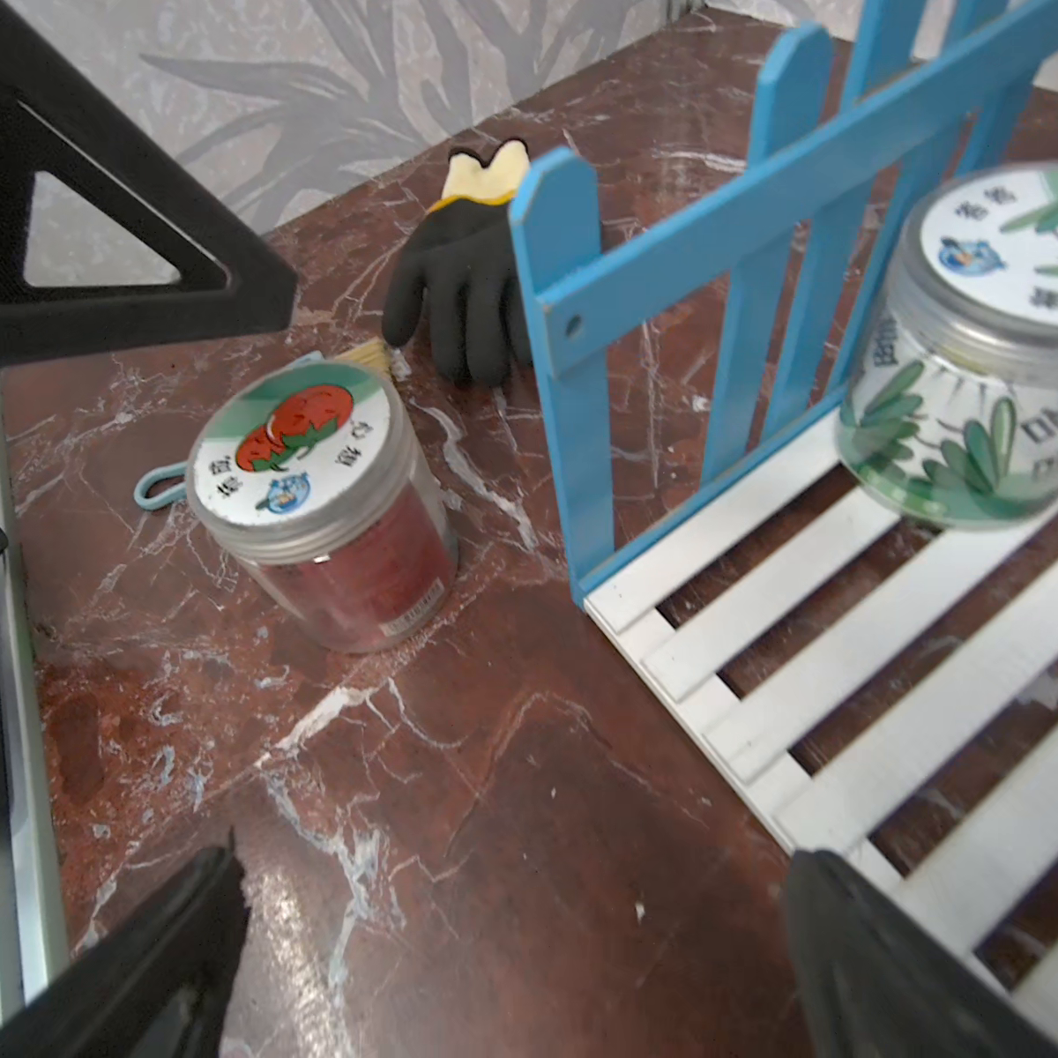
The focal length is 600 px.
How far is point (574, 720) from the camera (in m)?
0.233
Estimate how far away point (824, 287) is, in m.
0.212
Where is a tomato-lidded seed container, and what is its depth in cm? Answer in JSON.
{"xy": [312, 490], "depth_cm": 20.2}
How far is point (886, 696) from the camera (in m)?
0.211
